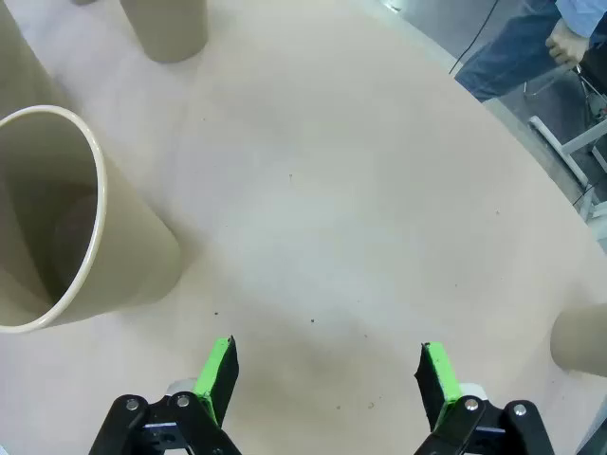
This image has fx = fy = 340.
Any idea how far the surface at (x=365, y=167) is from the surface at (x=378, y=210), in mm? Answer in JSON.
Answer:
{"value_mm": 39}
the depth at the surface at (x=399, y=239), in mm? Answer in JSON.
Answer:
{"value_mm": 270}
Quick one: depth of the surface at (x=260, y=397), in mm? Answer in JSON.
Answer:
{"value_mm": 237}
